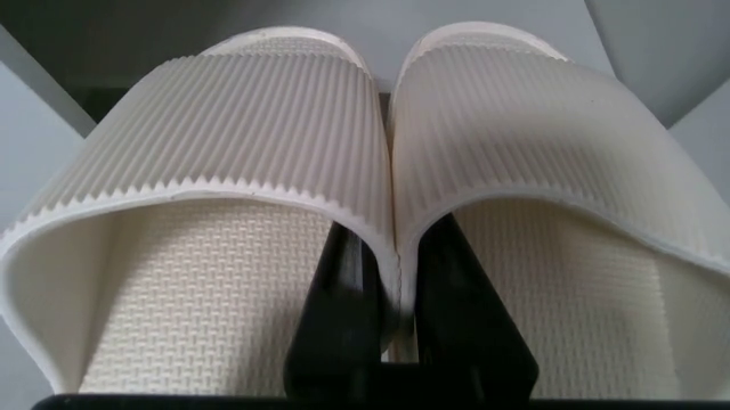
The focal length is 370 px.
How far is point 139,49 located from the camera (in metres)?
0.248

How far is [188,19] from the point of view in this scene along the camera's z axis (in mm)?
254

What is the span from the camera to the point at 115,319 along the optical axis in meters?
0.113

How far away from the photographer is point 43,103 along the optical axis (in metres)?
0.140

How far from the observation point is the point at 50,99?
144 millimetres

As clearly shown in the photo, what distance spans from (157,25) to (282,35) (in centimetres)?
14.5

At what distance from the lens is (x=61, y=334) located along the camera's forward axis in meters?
0.104

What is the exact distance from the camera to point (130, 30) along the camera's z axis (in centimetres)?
25.3

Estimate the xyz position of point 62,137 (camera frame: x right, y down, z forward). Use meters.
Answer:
(-0.129, -0.029, 0.157)

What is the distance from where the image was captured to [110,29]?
255 mm

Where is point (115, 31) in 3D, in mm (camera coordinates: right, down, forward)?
(-171, -120, 254)

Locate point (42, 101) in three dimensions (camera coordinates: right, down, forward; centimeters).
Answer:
(-12.1, -3.9, 13.9)

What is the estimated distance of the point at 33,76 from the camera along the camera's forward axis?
13.8cm
